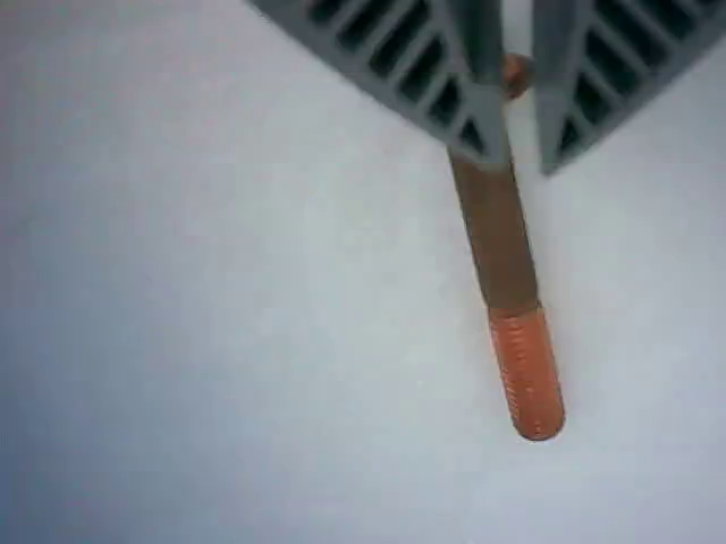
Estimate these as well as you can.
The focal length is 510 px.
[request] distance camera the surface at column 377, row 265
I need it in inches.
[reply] 7.5
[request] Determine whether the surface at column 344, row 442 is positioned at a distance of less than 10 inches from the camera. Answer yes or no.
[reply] yes
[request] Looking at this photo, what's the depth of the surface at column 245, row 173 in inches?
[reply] 8.1
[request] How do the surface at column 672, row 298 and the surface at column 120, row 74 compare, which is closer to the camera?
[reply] surface at column 672, row 298
